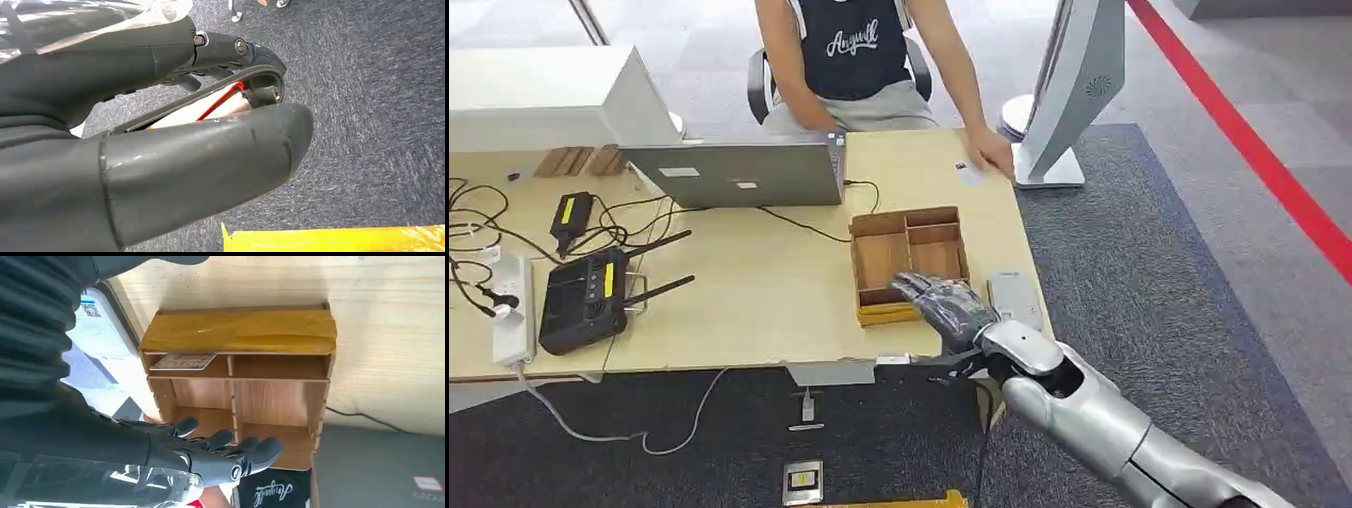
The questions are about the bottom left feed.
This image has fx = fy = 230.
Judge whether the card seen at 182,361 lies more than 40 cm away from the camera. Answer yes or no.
No.
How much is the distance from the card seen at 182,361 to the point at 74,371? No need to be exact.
220 cm.
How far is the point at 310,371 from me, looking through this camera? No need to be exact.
24 cm.
